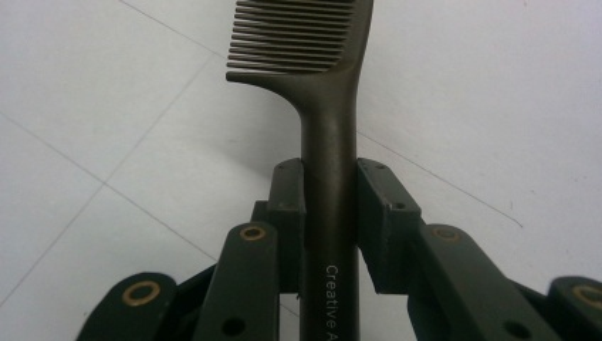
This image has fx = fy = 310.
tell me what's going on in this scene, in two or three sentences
a black two-jaw gripper is closed around the handle of a dark comb, with the teeth pointing to the left. behind it is a pale surface crossed by a few thin lines. part of some light lettering can be seen on the handle.

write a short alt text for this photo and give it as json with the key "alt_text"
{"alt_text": "a dark comb held by its handle between two black gripper jaws above a pale surface with thin lines"}

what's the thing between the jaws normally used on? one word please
hair

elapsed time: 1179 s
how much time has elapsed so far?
1179 seconds have elapsed.

How far away from the viewer does the dark comb at (x=313, y=64) sit? A rough figure will do. Tell me briefly.
Estimated at 0.09 metres.

